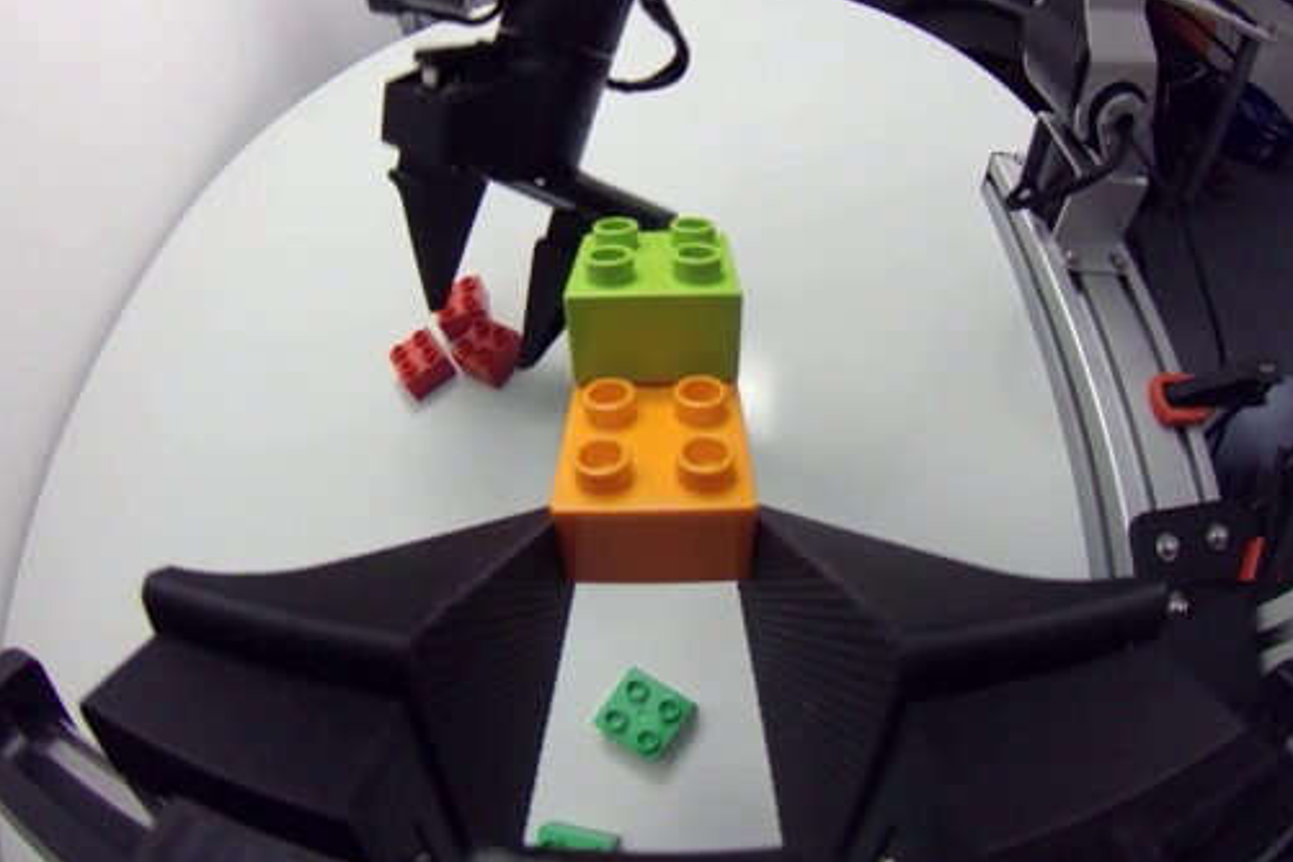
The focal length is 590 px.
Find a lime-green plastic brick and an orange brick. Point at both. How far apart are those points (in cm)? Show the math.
Lime-green plastic brick: pixel (654, 295), depth ≈ 10.1 cm
Orange brick: pixel (654, 483), depth ≈ 9.1 cm
Gap in the image plane ≈ 3.1 cm
Depth gap = 10.1 - 9.1 = 1.0 cm
Straight-line distance = sqrt(gap in the image plane^2 + depth gap^2) = sqrt(3.1^2 + 1.0^2) = 3.3 cm
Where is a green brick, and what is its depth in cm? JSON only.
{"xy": [641, 716], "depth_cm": 20.8}
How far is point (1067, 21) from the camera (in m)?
0.212
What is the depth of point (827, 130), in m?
0.446
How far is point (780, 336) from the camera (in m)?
0.333
